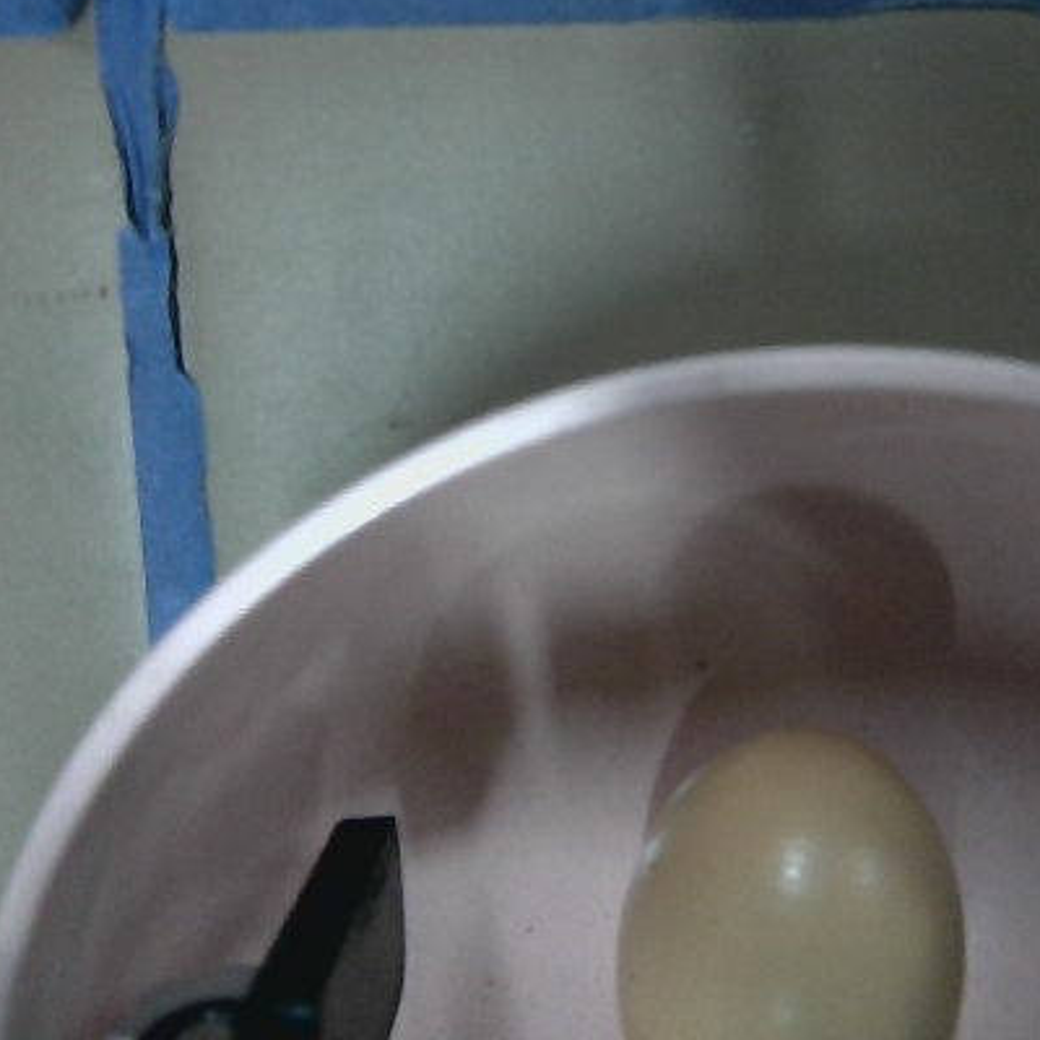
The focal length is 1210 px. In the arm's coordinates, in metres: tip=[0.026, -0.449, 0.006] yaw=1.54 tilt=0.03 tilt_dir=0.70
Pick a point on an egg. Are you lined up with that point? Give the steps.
Egg: pixel (794, 911)
Spot straight below the gripper: (735, 852)
Gap right in the image ≈ 0.005 m
Gap up in the image ≈ 0.003 m
Image right, in the arm's axes = (cos(yaw), sin(yaw)) = (cos(1.54), sin(1.54)) = (0.031, 1.000)
Image up, in the arm's axes = (-sin(yaw), cos(yaw)) = (-1.000, 0.031)
Move = gap right × image right + gap up × image up = 0.005 × (0.031, 1.000) + 0.003 × (-1.000, 0.031) = (-0.003, 0.005) m
New position = tip + move = (0.026, -0.449) + (-0.003, 0.005) = (0.023, -0.444) m
Distance to move = √((-0.003)² + 0.005²) = 0.006 m
Lined up (within 0.02 m)? 0.006 < 0.02, so yes
